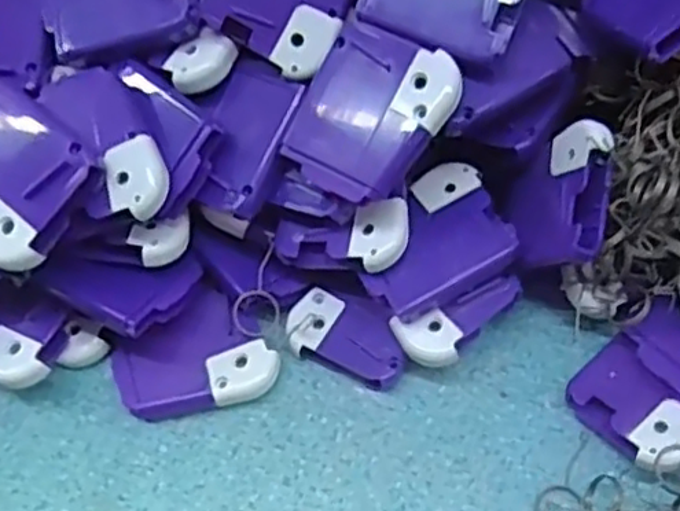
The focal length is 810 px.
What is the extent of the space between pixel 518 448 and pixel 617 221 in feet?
0.312

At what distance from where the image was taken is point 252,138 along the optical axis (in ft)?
1.051

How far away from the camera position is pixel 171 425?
331mm

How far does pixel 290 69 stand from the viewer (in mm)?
317

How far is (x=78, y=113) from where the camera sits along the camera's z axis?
12.70 inches

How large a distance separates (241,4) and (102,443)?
18.0 centimetres

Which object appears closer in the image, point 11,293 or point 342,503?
point 342,503

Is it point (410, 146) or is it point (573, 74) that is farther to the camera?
point (573, 74)

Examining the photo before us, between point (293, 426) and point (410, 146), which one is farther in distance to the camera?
point (293, 426)

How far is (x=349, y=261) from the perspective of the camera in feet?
1.025

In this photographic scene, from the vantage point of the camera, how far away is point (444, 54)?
0.969 ft

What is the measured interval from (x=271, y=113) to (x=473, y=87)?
0.078 meters

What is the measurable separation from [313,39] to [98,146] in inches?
3.50

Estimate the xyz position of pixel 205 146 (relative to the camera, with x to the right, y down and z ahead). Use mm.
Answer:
(-50, -41, 316)

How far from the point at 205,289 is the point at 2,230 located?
78mm

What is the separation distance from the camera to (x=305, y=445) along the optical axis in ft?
1.048

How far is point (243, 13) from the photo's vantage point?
0.318 meters

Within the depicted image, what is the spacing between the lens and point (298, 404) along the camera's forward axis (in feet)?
1.080

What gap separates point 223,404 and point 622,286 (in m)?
0.166

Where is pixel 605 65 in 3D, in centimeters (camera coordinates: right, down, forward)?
(10.8, -7.8, 32.7)

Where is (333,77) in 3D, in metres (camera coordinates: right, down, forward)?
(-0.002, -0.066, 0.311)
